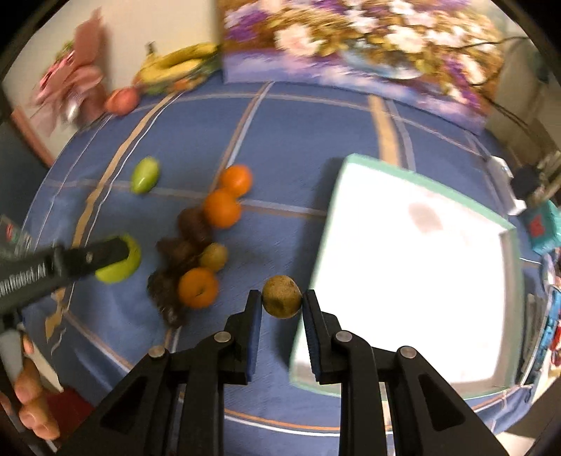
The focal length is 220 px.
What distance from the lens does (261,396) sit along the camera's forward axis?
14.8cm

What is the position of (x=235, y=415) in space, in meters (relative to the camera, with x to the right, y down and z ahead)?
(-0.039, 0.152, 0.139)

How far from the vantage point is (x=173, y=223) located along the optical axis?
219 millimetres

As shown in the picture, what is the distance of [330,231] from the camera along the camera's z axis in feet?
0.584

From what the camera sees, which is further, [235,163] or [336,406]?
[235,163]

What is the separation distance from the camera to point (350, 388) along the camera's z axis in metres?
0.049

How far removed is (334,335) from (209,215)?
0.156m

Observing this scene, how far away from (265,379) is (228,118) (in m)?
0.339

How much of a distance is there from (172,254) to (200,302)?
0.049 m

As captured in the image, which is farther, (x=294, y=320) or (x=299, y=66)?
(x=299, y=66)

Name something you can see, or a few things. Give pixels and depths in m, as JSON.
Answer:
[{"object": "small brown round fruit", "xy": [281, 295], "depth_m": 0.111}, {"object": "white tray", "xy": [351, 168], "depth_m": 0.225}]

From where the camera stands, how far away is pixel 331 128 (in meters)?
0.267

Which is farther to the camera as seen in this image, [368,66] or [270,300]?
[368,66]

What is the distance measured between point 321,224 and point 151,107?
44.2cm

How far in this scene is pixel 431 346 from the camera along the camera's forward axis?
15.3 centimetres

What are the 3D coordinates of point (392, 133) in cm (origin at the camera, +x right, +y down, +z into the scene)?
(16.8, -15.9, 26.0)

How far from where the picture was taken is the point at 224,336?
0.075m

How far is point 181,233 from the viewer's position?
0.191 metres
